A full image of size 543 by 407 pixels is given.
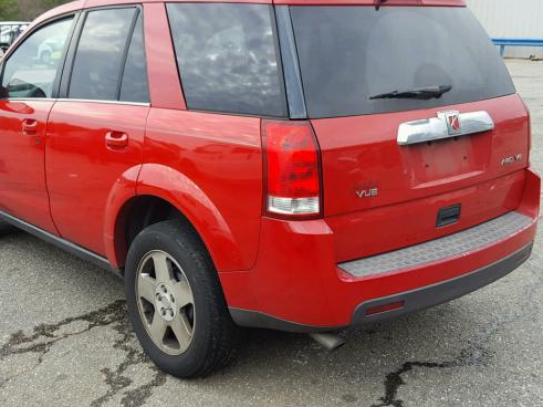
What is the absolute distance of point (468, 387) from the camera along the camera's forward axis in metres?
3.19

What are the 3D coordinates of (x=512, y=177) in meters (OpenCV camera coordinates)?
(1.22, -0.13, 3.44)

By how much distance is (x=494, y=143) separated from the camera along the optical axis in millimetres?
3258

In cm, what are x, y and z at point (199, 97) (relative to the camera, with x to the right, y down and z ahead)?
(-33, -48, 305)

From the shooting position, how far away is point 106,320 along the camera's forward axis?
3939mm

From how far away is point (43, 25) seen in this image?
4.31 metres

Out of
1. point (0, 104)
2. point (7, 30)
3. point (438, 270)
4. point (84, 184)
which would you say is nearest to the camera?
point (438, 270)

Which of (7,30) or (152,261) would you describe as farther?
(7,30)

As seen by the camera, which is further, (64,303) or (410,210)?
(64,303)

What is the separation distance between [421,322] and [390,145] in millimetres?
1463

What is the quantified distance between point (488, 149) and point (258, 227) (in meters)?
1.25

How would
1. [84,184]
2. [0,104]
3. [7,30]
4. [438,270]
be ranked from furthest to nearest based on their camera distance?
[7,30] > [0,104] > [84,184] > [438,270]

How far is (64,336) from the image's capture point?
372cm

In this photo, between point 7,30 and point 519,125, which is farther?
point 7,30

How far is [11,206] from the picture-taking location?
449cm

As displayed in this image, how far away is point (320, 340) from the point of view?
9.49 feet

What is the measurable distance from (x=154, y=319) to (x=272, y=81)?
135 centimetres

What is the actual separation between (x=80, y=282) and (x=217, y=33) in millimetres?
2236

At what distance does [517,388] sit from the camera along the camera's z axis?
3185 mm

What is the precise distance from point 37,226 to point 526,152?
2.97 metres

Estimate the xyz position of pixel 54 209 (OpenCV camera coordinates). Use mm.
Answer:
(-1294, 36, 3974)

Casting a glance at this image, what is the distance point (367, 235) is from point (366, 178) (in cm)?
24

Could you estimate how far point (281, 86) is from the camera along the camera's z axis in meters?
2.71
